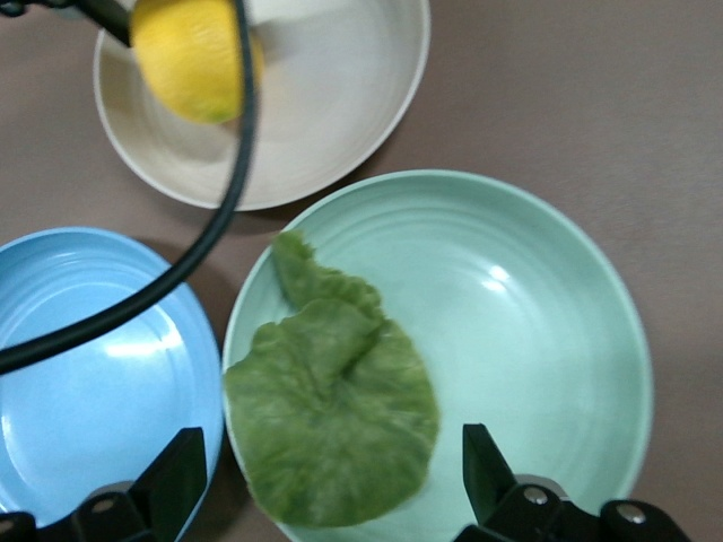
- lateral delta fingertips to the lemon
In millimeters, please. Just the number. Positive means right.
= -71
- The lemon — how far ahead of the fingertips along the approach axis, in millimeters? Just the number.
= 55
